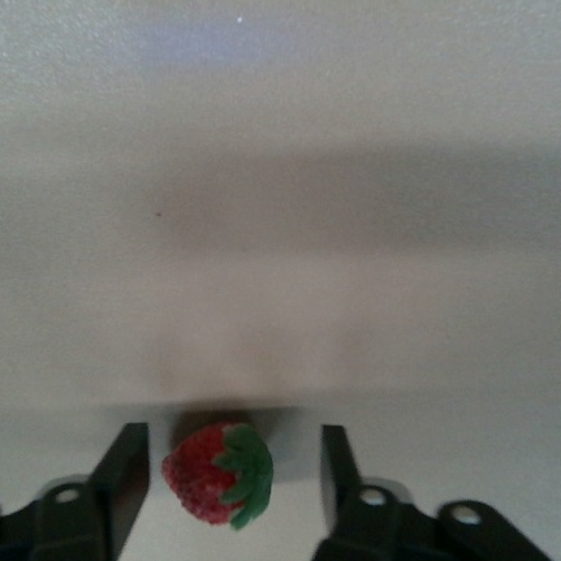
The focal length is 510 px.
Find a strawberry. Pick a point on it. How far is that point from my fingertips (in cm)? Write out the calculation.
Where the fingertips would meet: at (238, 451), depth ≈ 16.4 cm
Strawberry: at (220, 470), depth ≈ 15.0 cm
Forward = object depth - fingertip depth = 15.0 - 16.4 = -1.4 cm
Right of the fingertips ≈ -0.4 cm
Down from the fingertips ≈ 0.1 cm
Distance = sqrt(forward^2 + right^2 + down^2) = sqrt((-1.4)^2 + (-0.4)^2 + 0.1^2) = 1.5 cm
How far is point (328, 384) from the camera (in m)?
0.163
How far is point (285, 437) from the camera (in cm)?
16.9
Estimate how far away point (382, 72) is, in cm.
13.2
